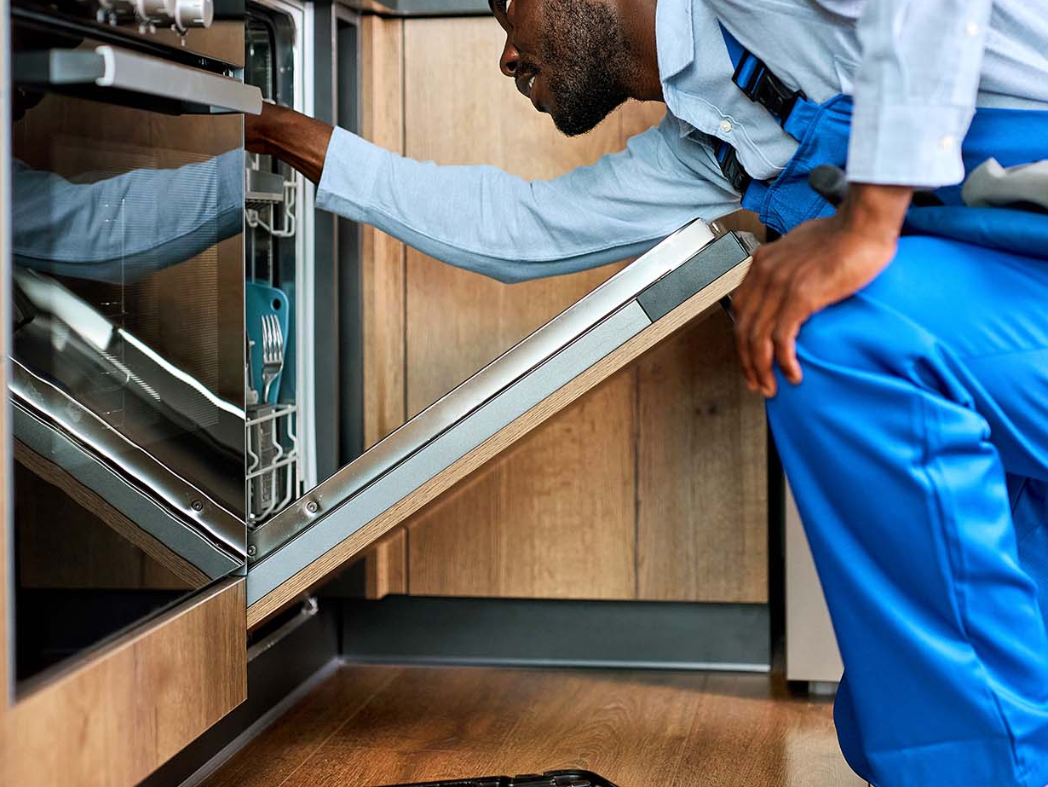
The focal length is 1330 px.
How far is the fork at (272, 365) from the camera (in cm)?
174.5
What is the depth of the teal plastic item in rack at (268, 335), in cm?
173.3
